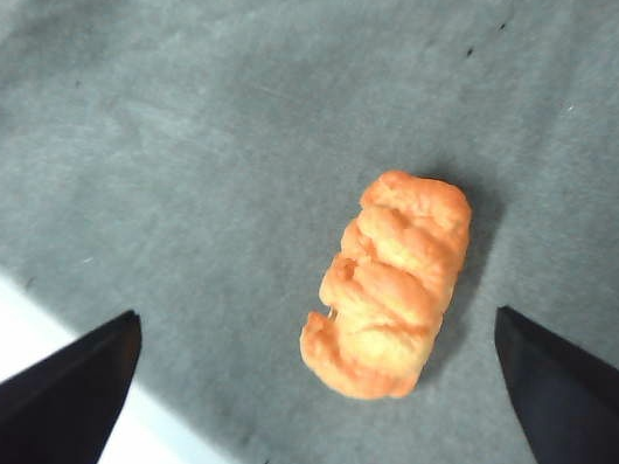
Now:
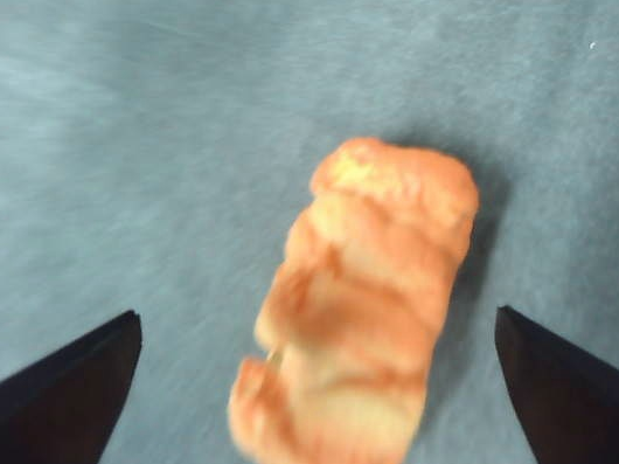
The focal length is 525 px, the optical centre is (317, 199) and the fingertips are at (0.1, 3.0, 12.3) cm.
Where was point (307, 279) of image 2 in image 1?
[354, 263]
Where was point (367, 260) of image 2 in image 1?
[392, 250]
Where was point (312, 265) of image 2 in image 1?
[357, 253]
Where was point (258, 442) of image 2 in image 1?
[317, 361]
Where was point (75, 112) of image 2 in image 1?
[205, 149]
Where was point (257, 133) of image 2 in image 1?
[329, 166]
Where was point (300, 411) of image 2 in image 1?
[345, 345]
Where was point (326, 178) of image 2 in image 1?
[370, 197]
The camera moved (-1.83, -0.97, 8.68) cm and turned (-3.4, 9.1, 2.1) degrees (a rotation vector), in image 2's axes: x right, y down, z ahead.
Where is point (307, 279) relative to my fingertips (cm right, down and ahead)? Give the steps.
In image 1: (354, 263)
Lens distortion: small
Corrected for the turn = (354, 263) rotated by (3.4, -9.1, -2.1) degrees = (272, 232)
Disparity in y = 232 − 279 = -47 px
Pixels from centre = 232 − 199 = 33 px
Depth = (focal length × move down − pixels from centre × move ahead) ÷ disparity = (525 × (-0.97) − 33 × 8.68) ÷ (-47) = (-509.25 − 286.44) ÷ (-47) = -795.69 ÷ (-47) = 16.9 cm
Right of the camera = (x − centre x) × depth ÷ focal length = (307 − 317) × 16.9 ÷ 525 = -0.3 cm
Down from the camera = (y − centre y) × depth ÷ focal length = (279 − 199) × 16.9 ÷ 525 = 2.6 cm
Offset = (right, down, depth) − fingertips = (-0.3, 2.6, 16.9) − (0.1, 3.0, 12.3) = (-0.4, -0.4, 4.6) cm
Between the fingers? no
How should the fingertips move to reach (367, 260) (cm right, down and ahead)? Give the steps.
In image 1: (392, 250)
Lens distortion: small
Corrected for the turn = (392, 250) rotated by (3.4, -9.1, -2.1) degrees = (309, 217)
Disparity in x = 309 − 367 = -58 px
Pixels from centre = 309 − 317 = -8 px
Depth = (focal length × move right − pixels from centre × move ahead) ÷ disparity = (525 × (-1.83) − (-8) × 8.68) ÷ (-58) = (-960.75 − (-69.44)) ÷ (-58) = -891.31 ÷ (-58) = 15.4 cm
Right of the camera = (x − centre x) × depth ÷ focal length = (367 − 317) × 15.4 ÷ 525 = 1.5 cm
Down from the camera = (y − centre y) × depth ÷ focal length = (260 − 199) × 15.4 ÷ 525 = 1.8 cm
Offset = (right, down, depth) − fingertips = (1.5, 1.8, 15.4) − (0.1, 3.0, 12.3) = (1.4, -1.2, 3.1) cm
Between the fingers? no
